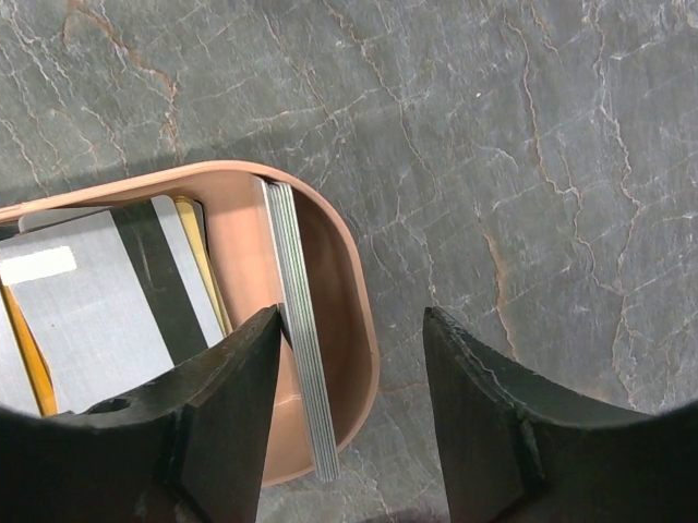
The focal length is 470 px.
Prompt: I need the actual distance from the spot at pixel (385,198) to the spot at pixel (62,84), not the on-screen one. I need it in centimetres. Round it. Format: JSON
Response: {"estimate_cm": 12}

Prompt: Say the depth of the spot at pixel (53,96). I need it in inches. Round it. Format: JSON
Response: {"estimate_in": 6}

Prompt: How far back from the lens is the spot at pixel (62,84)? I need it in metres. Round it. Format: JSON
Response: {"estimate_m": 0.15}

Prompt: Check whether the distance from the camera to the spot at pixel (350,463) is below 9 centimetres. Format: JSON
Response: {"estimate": false}

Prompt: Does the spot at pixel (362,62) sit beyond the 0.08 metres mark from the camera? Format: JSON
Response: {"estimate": true}

